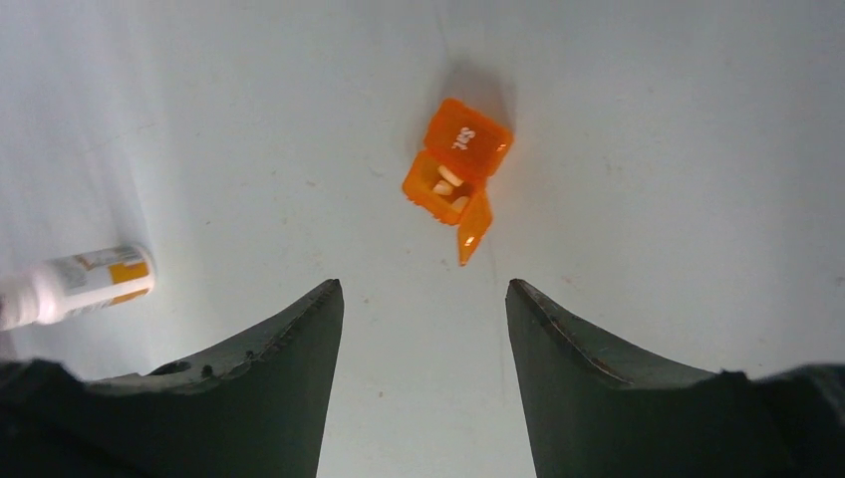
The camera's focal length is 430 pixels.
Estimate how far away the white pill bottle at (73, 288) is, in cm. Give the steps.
Real span: about 4.6 cm
Edge pixels: (66, 257), (80, 313)
Span in pixels = sqrt((80 - 66)^2 + (313 - 257)^2) = 58 px
Depth = focal length * real span / span in pixels = 430 * 4.6 / 58 = 34.1 cm
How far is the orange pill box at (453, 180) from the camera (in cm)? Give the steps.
Real span: about 4.3 cm
Edge pixels: (413, 162), (485, 194)
Span in pixels = sqrt((485 - 413)^2 + (194 - 162)^2) = 79 px
Depth = focal length * real span / span in pixels = 430 * 4.3 / 79 = 23.4 cm
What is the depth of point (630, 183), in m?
0.207
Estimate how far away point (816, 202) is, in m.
0.177
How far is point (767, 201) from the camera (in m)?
0.185
